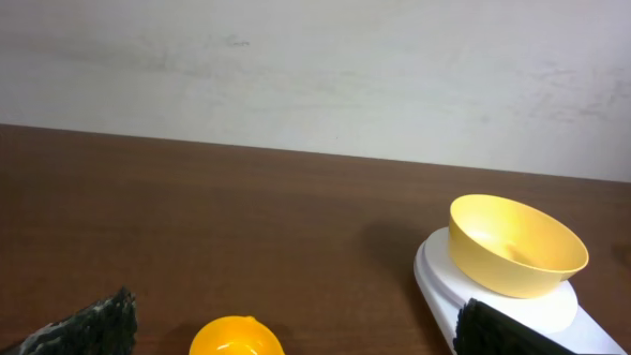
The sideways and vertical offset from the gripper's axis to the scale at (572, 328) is twenty-four centimetres right and seventeen centimetres down.
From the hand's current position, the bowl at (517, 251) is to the right.
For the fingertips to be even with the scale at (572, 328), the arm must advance fifteen centimetres.
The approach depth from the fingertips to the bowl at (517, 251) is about twenty-three centimetres.
